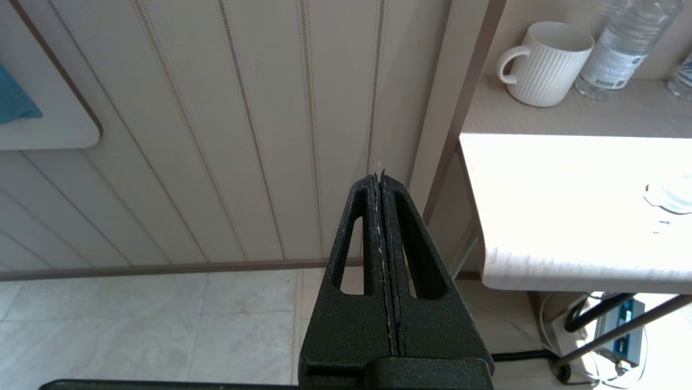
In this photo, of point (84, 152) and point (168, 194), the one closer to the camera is point (84, 152).
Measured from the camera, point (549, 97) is 52.9 centimeters away.
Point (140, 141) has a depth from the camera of 77.9 centimeters.
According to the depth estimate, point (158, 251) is 117.5 centimeters from the camera.
